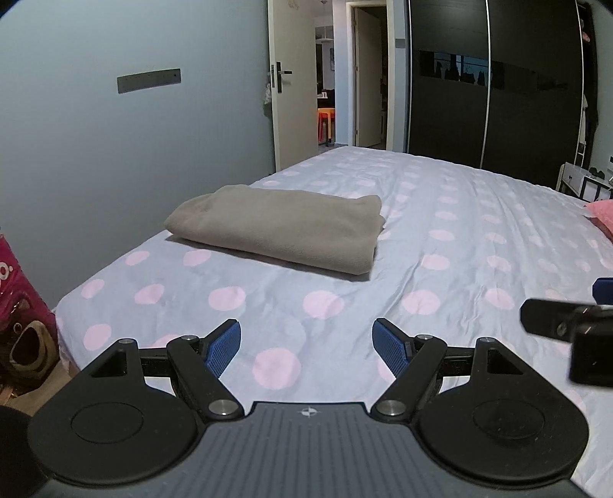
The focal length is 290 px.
Prompt: What's the z-distance of the open door at column 284, row 96 from the camera?
Response: About 2.00 m

Prompt: Which has the lower depth value, the dark sliding wardrobe at column 498, row 84 or the grey-brown folded garment at column 280, row 230?
Response: The grey-brown folded garment

Prompt: I need to know which of the surface at column 231, row 462 and the sheet at column 441, row 245 is farther from the camera.
Response: The sheet at column 441, row 245

Prompt: From the camera, how far is the grey wall at column 96, row 153?
Response: About 1.10 m

